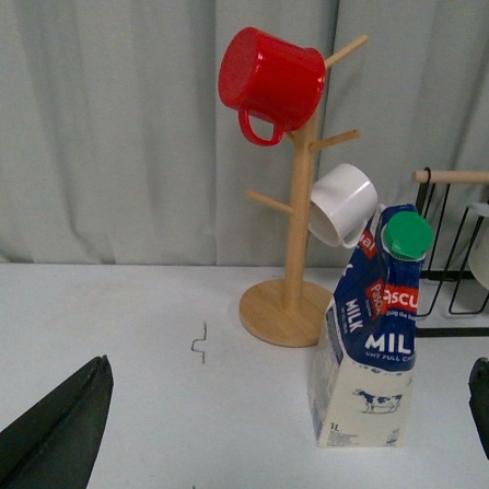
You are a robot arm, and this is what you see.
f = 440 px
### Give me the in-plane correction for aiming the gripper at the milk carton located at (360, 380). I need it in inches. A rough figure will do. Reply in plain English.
Go 3 in right and 6 in down.

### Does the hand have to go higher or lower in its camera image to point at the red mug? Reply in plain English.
Looks like up.

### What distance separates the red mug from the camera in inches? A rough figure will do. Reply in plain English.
Somewhere near 13 in.

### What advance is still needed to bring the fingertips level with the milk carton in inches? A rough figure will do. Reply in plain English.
6 in along the approach axis.

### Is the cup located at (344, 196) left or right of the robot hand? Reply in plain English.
I'd say right.

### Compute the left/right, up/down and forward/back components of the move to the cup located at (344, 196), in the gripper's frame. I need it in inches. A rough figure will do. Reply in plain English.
The gripper should go 4 in right, 4 in down and 14 in forward.

